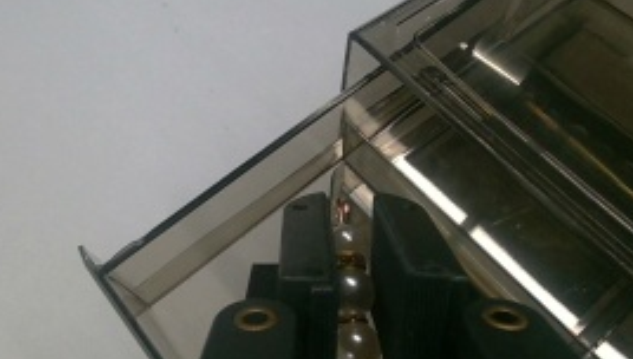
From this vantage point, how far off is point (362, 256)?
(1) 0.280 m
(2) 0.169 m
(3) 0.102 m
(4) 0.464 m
(3) 0.102 m

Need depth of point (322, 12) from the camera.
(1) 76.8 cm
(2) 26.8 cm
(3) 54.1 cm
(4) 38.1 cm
(2) 26.8 cm

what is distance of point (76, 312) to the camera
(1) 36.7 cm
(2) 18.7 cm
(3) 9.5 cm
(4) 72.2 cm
(2) 18.7 cm

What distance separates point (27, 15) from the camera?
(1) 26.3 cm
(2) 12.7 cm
(1) 26.3 cm

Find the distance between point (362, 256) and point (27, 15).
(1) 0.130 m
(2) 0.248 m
(2) 0.248 m

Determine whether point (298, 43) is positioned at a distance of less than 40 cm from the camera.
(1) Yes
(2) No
(1) Yes

